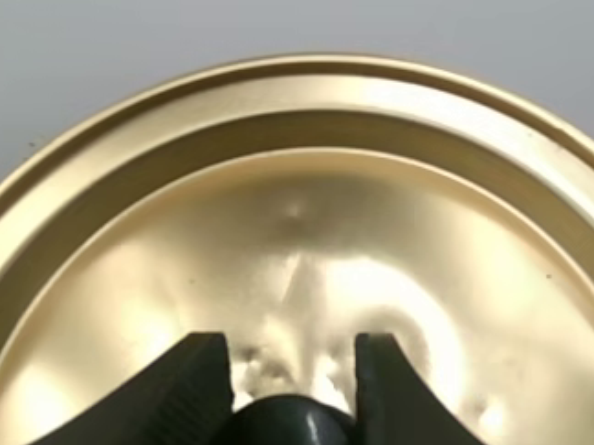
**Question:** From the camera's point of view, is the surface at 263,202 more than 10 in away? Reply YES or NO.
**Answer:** NO

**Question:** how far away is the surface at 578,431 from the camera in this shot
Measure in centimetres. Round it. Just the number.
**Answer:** 14

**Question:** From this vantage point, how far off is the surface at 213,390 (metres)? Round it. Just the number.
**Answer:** 0.12

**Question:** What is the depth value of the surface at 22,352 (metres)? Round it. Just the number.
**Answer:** 0.16

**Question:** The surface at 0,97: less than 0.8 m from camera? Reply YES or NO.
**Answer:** YES

